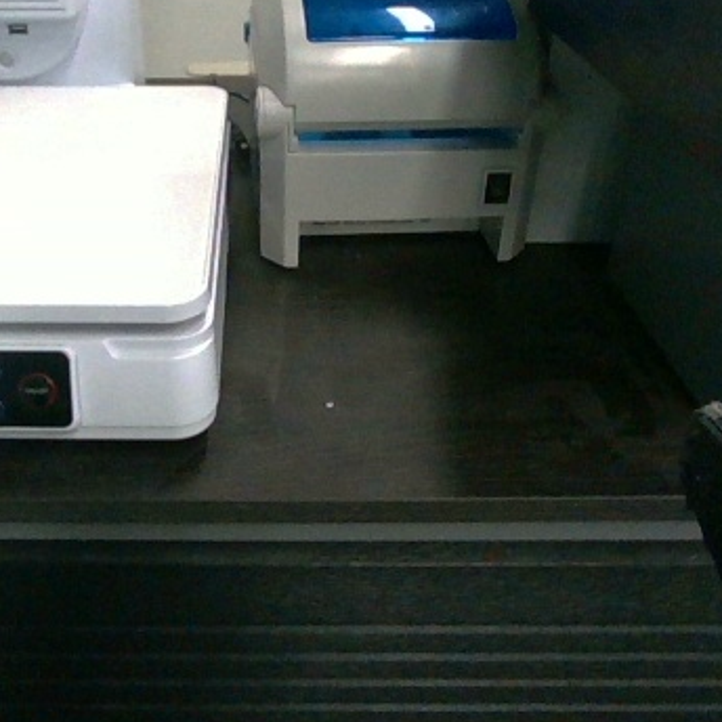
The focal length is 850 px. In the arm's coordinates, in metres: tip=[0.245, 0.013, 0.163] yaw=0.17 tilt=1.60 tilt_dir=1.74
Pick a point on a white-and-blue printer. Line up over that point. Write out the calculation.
White-and-blue printer: at (393, 61)
Spot straight below the gripper: below the picture
Gap right in the picture ≈ 0.069 m
Gap up in the picture ≈ 0.407 m
Picture right, in the arm's axes = (cos(yaw), sin(yaw)) = (cos(0.17), sin(0.17)) = (0.986, 0.169)
Picture up, in the arm's axes = (-sin(yaw), cos(yaw)) = (-0.169, 0.986)
Move = gap right × picture right + gap up × picture up = 0.069 × (0.986, 0.169) + 0.407 × (-0.169, 0.986) = (-0.001, 0.413) m
Target = tip + move = (0.245, 0.013) + (-0.001, 0.413) = (0.244, 0.426) m
Distance to move = √((-0.001)² + 0.413²) = 0.413 m
Lined up before moving (within 0.02 m)? 0.413 ≥ 0.02, so no
